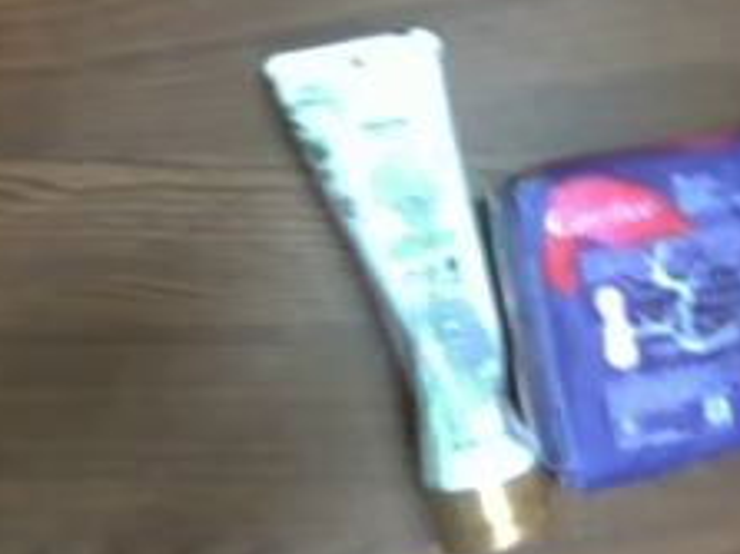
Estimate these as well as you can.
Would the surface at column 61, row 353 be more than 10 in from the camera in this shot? yes
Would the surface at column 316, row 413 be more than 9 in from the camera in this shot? yes
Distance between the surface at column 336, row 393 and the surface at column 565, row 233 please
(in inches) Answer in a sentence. distance from the surface at column 336, row 393 to the surface at column 565, row 233 is roughly 5 in
